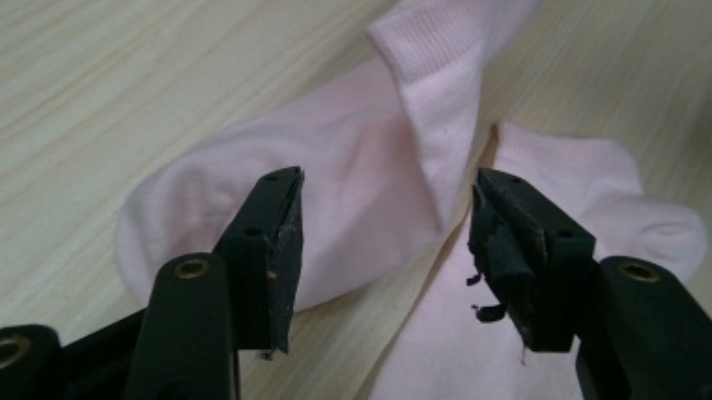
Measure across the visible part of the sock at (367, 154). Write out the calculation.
Physical size ≈ 7.7 cm
Edge pixels: (320, 89), (434, 244)
Apparent size = √((434 − 320)² + (244 − 89)²) = 192 px
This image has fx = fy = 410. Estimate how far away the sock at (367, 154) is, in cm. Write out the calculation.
Distance from the camera = focal length × physical size ÷ apparent size = 410 × 7.7 ÷ 192 = 16.4 cm
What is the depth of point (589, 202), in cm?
16.8
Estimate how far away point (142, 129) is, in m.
0.146
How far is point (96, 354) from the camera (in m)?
0.062
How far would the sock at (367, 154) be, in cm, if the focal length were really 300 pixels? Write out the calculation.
Distance from the camera = focal length × physical size ÷ apparent size = 300 × 7.7 ÷ 192 = 12.0 cm
